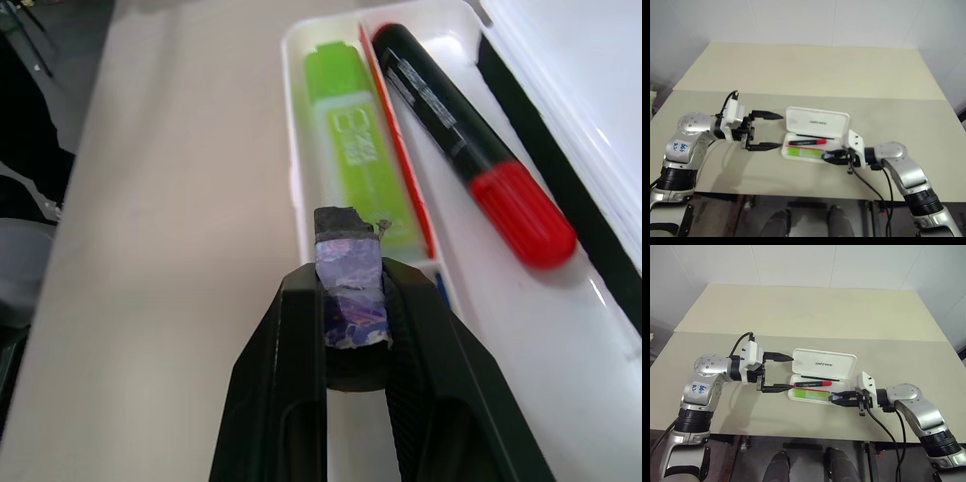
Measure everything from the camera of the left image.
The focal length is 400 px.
how far away is the red marker at (x=472, y=130) from the highlighter at (x=351, y=140)
Answer in centimeters. Answer in a sentence. The direct distance between the highlighter at (x=351, y=140) and the red marker at (x=472, y=130) works out to 4.5 centimetres.
gripper aperture needed for the red marker at (x=472, y=130) in centimeters? Answer in a sentence. A gripper closing on the red marker at (x=472, y=130) needs an opening of about 1.9 centimetres.
